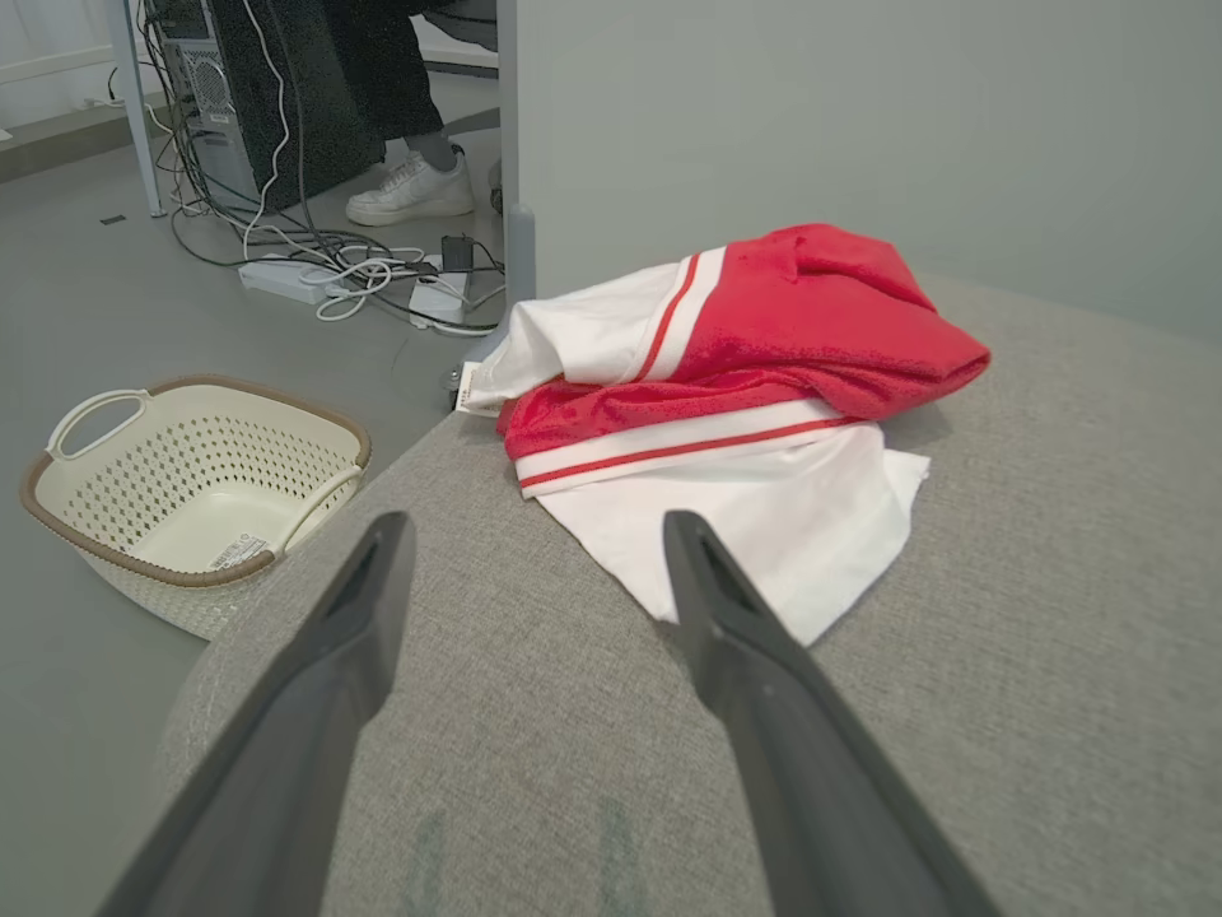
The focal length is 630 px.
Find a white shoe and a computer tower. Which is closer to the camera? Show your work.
White shoe: at (425, 192), depth ≈ 139.8 cm
Computer tower: at (222, 78), depth ≈ 120.6 cm
Compare the depths: 120.6 < 139.8
Answer: computer tower
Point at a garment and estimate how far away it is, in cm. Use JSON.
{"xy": [690, 383], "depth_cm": 23.6}
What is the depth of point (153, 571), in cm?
47.7
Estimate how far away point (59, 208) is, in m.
1.498
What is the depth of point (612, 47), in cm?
66.5
